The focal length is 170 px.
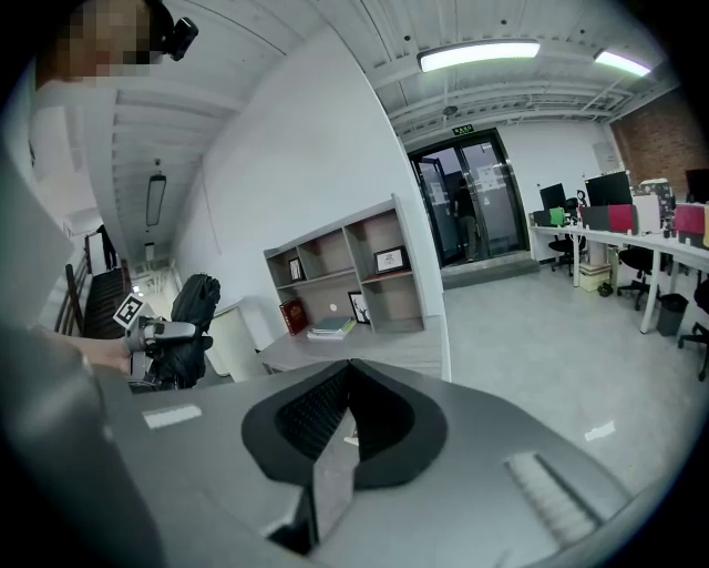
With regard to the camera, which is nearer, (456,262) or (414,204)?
(414,204)

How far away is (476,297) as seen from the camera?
2.116 m

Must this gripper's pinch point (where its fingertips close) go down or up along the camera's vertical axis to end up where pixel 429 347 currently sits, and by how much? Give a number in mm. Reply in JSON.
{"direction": "down", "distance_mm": 212}

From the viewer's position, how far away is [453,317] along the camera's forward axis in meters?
1.918

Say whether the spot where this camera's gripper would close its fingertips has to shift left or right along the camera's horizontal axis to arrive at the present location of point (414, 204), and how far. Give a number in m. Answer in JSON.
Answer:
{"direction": "right", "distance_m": 0.295}

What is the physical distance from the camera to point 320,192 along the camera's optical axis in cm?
87.5

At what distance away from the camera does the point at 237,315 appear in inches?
47.01

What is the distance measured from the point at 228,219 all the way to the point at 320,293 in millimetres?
1225

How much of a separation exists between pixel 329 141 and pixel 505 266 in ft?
10.889

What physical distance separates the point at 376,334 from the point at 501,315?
1.769 metres

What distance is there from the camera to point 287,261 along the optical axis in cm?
112.9

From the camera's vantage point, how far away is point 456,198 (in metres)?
2.593

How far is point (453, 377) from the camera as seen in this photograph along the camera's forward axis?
1.131 m

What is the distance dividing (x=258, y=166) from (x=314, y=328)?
124.8 cm

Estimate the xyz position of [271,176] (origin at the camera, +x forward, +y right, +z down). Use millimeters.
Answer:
(994, -555, -719)

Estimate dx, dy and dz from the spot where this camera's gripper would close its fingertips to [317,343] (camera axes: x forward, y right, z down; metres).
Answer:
(0.802, -0.188, 0.308)

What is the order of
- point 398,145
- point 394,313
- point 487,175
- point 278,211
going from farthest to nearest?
point 487,175, point 278,211, point 394,313, point 398,145

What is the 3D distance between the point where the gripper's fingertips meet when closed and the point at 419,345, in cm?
63.1

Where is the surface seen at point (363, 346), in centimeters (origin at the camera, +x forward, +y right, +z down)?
(75.3, 5.8, 31.3)

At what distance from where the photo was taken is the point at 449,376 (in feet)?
2.983

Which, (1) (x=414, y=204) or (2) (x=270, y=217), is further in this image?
(2) (x=270, y=217)

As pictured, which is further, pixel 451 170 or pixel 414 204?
pixel 451 170

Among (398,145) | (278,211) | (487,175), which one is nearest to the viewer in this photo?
(398,145)

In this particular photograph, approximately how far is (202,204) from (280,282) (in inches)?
69.48

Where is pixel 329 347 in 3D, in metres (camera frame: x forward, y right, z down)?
(0.830, -0.115, 0.353)

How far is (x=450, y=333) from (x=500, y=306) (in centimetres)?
81.6

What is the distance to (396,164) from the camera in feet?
2.217
